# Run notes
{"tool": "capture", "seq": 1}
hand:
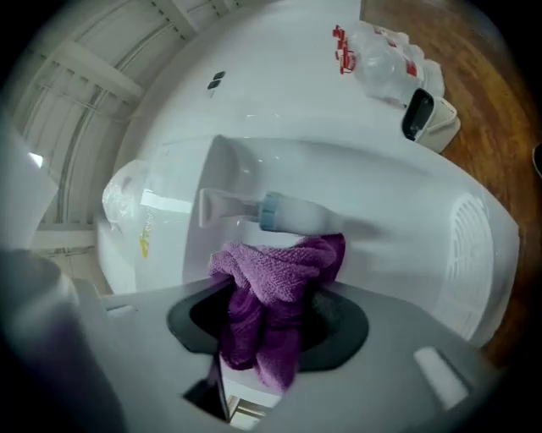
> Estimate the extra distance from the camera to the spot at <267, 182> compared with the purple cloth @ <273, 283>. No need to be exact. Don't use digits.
Three centimetres
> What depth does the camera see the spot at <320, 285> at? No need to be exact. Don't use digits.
Eight centimetres
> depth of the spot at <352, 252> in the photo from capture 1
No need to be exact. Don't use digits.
Nine centimetres
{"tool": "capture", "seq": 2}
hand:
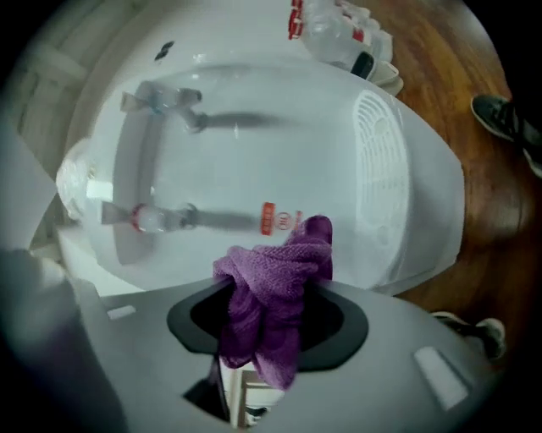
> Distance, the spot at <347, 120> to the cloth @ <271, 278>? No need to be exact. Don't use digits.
Eighteen centimetres
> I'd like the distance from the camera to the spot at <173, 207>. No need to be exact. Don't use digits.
Twelve centimetres
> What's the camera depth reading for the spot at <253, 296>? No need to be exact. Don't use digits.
Eight centimetres
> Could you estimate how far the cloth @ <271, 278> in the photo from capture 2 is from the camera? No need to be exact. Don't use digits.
Eight centimetres
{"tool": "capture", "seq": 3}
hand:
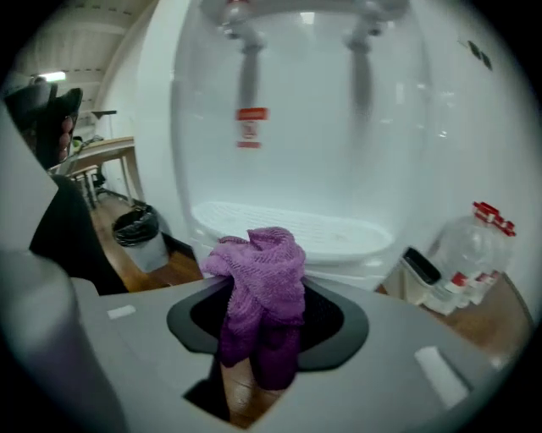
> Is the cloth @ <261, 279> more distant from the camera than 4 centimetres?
Yes
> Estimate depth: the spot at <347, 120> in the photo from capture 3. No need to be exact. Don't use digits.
Eight centimetres
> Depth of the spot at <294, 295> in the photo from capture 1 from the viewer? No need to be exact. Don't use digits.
Eight centimetres
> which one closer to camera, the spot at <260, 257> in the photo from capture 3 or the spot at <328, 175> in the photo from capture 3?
The spot at <260, 257> in the photo from capture 3
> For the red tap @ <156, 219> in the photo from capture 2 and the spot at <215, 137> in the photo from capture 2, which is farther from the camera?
The spot at <215, 137> in the photo from capture 2
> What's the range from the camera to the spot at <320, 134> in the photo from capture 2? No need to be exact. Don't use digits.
Twelve centimetres
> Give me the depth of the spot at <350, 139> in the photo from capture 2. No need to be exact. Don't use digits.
Twelve centimetres
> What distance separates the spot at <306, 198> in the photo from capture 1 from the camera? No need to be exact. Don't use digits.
Ten centimetres
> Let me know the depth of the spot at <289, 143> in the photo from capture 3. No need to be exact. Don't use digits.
Eleven centimetres
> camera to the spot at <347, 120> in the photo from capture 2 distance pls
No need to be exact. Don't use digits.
Twelve centimetres
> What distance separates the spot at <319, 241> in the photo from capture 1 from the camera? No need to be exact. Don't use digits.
Nine centimetres
